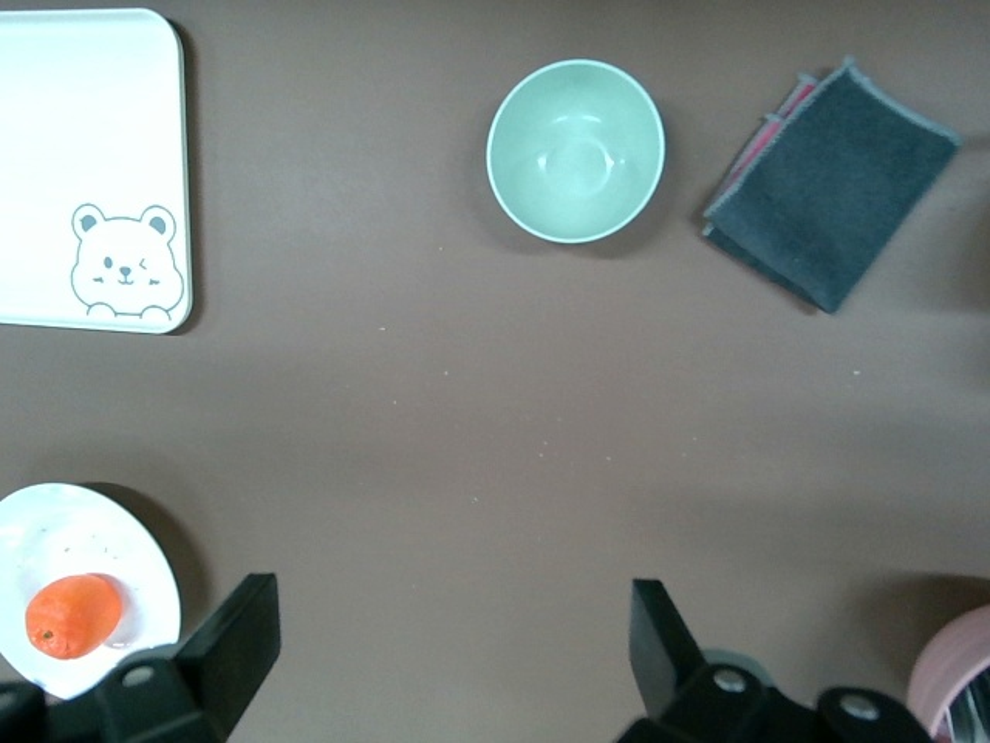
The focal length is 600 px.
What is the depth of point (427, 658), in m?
0.545
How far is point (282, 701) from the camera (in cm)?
58.1
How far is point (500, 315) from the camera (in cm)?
48.3
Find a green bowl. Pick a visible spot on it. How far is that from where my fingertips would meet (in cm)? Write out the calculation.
Where the fingertips would meet: pixel (459, 592), depth ≈ 16.4 cm
Green bowl: pixel (576, 138), depth ≈ 44.2 cm
Forward = object depth − fingertip depth = 44.2 − 16.4 = 27.8 cm
Right of the fingertips ≈ 6.8 cm
Down from the fingertips ≈ -23.4 cm
Straight-line distance = √(forward² + right² + down²) = √(27.8² + 6.8² + (-23.4)²) = 37.0 cm
